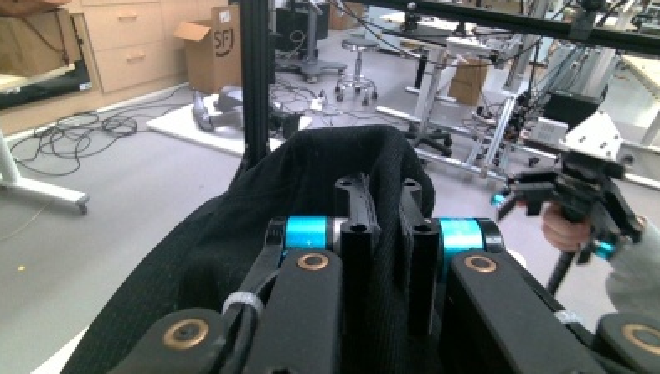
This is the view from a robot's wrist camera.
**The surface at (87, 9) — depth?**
Approximately 7.6 ft.

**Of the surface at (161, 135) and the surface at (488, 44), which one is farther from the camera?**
The surface at (161, 135) is farther.

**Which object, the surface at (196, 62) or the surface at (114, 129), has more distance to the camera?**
The surface at (196, 62) is farther.

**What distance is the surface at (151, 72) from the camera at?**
The surface at (151, 72) sits about 9.3 ft away.

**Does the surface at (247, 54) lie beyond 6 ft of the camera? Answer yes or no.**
no

